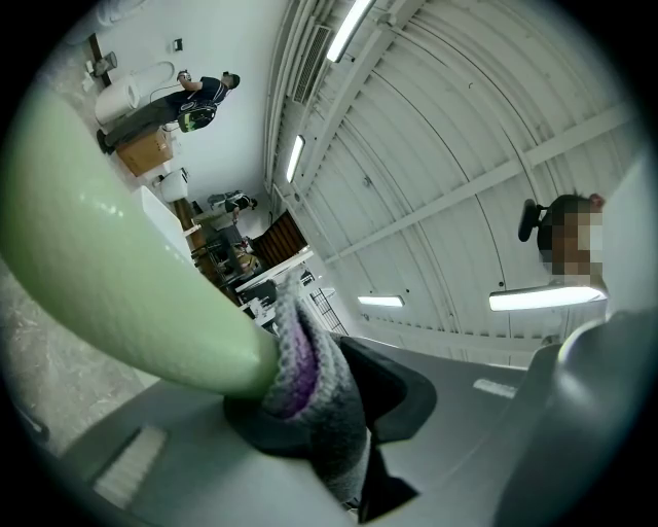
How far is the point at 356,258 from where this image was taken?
3158 mm

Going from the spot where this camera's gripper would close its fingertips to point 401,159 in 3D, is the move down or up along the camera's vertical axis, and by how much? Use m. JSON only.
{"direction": "up", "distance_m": 1.200}

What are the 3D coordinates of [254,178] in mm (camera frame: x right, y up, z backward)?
(-2103, 2331, -3785)

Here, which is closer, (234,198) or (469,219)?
(469,219)

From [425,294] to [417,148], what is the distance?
6.510 feet

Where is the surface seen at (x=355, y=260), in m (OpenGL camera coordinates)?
(0.532, 0.023, -3.227)

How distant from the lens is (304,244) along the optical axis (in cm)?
444.8

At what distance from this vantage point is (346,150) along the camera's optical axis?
1952 millimetres

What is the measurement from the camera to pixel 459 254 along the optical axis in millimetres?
1468

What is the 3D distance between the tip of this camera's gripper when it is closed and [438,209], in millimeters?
1694

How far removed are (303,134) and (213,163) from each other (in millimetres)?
2091

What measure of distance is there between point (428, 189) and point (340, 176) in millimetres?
1410

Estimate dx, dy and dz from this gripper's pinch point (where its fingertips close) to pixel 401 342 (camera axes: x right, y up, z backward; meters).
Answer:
(1.705, -1.870, -3.177)

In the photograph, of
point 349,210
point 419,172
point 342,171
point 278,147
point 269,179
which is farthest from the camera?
point 269,179

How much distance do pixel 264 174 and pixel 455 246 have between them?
4.645m

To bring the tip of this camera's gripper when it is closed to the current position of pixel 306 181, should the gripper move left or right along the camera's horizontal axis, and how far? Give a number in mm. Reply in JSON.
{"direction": "left", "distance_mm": 479}

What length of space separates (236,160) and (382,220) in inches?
137.98

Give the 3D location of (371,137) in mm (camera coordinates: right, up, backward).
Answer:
(508, 1518, -1559)

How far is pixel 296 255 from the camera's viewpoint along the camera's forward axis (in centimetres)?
415.0

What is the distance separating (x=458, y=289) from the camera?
1.649 meters

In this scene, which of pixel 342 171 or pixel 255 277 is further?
pixel 255 277

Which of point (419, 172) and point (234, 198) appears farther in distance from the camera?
point (234, 198)

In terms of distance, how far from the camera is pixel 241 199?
3174 millimetres

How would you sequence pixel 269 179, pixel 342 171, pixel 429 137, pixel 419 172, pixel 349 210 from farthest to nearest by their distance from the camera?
pixel 269 179, pixel 349 210, pixel 342 171, pixel 419 172, pixel 429 137

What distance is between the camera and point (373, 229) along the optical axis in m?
2.376

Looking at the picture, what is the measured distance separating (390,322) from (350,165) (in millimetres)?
3261

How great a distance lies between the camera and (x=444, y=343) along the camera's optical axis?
201.0 cm
